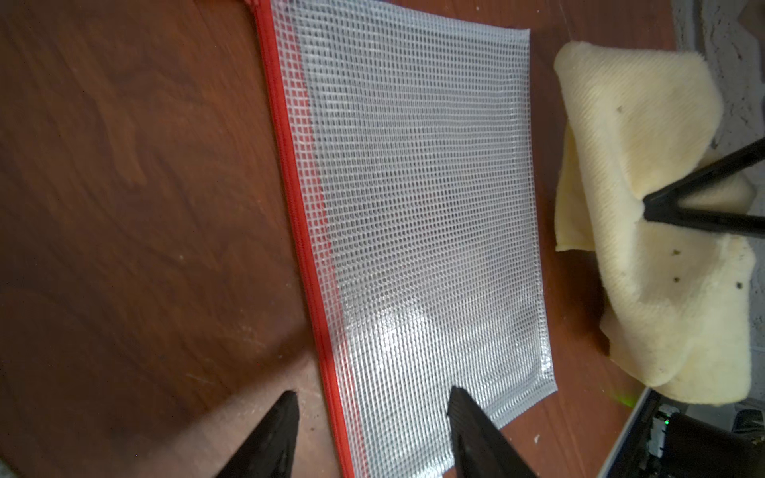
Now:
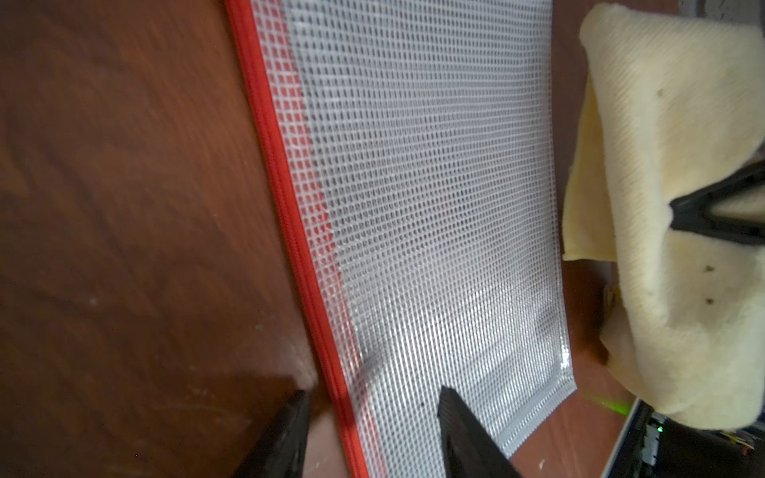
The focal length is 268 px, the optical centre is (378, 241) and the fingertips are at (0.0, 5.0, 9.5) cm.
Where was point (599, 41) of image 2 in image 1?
[566, 72]
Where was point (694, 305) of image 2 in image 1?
[663, 283]
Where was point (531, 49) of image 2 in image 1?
[510, 79]
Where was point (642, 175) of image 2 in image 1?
[606, 175]
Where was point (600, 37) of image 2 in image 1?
[567, 69]
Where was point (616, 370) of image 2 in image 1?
[616, 357]
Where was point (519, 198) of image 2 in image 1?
[499, 204]
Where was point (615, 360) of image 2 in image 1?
[614, 347]
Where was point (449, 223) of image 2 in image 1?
[431, 217]
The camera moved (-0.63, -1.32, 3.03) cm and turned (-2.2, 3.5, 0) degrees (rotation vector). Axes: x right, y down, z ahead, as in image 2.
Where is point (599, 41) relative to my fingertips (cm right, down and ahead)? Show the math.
In image 1: (566, 72)
Lens distortion: small
Without the rotation = (566, 72) rotated by (2.2, -3.5, 0) degrees = (547, 64)
Disparity in x = 547 - 599 = -52 px
Pixels from centre = 547 - 378 = 169 px
Depth = (focal length * move right - pixels from centre * move ahead) / disparity = (268 * (-0.63) - 169 * 3.03) / (-52) = (-168.84 - 512.07) / (-52) = -680.91 / (-52) = 13.1 cm
Right of the camera ~ 10.9 cm
Down from the camera ~ -9.2 cm
Offset = (right, down, depth) - fingertips = (10.9, -9.2, 13.1) - (0.0, 5.0, 9.5) = (10.9, -14.2, 3.6) cm
Would closing now pinch that exact spot? no
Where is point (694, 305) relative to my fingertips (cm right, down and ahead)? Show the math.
In image 1: (663, 283)
Lens distortion: small
Without the rotation = (663, 283) rotated by (2.2, -3.5, 0) degrees = (629, 270)
Disparity in x = 629 - 694 = -65 px
Pixels from centre = 629 - 378 = 251 px
Depth = (focal length * move right - pixels from centre * move ahead) / disparity = (268 * (-0.63) - 251 * 3.03) / (-65) = (-168.84 - 760.53) / (-65) = -929.37 / (-65) = 14.3 cm
Right of the camera ~ 16.9 cm
Down from the camera ~ 3.2 cm
Offset = (right, down, depth) - fingertips = (16.9, 3.2, 14.3) - (0.0, 5.0, 9.5) = (16.9, -1.8, 4.8) cm
Would closing now pinch that exact spot? no
